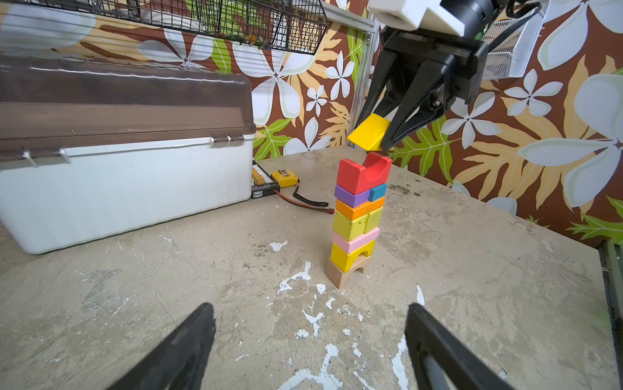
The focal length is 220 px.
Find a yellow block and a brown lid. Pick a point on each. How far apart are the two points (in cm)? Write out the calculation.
Yellow block: pixel (347, 228), depth ≈ 26.0 cm
Brown lid: pixel (70, 103), depth ≈ 24.8 cm
Offset in the image plane ≈ 34.5 cm
Depth offset = 26.0 - 24.8 = 1.2 cm
Distance = sqrt(offset in the image plane^2 + depth offset^2) = sqrt(34.5^2 + 1.2^2) = 34.5 cm
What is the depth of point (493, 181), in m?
0.61
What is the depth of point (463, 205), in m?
0.55
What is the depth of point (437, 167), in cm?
72.0
